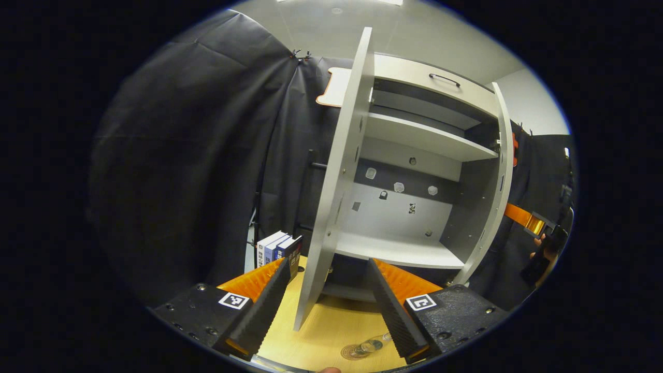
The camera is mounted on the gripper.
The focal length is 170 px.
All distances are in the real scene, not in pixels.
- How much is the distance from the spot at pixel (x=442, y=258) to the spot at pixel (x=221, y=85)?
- 98.9 cm
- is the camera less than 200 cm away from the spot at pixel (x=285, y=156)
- yes
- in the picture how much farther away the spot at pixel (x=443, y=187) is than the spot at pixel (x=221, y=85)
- 24.6 cm
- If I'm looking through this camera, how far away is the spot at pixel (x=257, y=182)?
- 70.1 cm
